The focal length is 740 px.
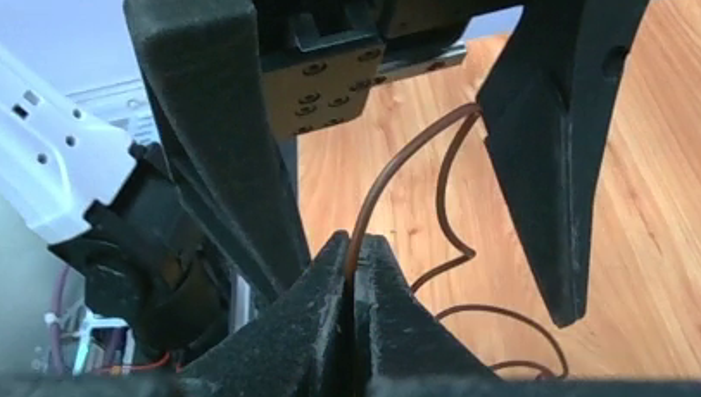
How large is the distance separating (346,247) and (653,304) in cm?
39.2

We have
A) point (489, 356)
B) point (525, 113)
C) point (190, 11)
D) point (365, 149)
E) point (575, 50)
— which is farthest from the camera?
point (365, 149)

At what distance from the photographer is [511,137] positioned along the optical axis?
21.6cm

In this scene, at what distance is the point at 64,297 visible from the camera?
1.933ft

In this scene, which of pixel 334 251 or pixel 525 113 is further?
pixel 525 113

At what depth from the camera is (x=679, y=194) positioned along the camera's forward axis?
521 millimetres

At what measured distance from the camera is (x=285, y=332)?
0.095 m

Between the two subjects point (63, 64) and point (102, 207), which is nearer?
point (102, 207)

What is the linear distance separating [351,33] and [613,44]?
0.210 ft

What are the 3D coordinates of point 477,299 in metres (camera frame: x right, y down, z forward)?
(0.087, 0.068, 0.504)

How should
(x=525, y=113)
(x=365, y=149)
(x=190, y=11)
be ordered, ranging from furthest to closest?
(x=365, y=149) → (x=525, y=113) → (x=190, y=11)

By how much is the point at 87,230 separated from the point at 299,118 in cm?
24.1

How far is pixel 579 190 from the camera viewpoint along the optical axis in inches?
7.62

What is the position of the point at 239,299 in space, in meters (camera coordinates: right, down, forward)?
(-0.080, 0.073, 0.553)

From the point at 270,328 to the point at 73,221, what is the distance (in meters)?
0.344

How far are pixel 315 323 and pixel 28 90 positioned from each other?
0.354 metres

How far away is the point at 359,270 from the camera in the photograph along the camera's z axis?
4.76 inches

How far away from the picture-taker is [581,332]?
1.545ft

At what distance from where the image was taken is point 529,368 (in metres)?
0.463

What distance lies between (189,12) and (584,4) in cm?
8.7

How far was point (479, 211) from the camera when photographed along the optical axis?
0.554 metres

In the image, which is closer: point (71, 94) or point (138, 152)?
point (138, 152)

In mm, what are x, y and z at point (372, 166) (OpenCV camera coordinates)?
(19, -27, 611)
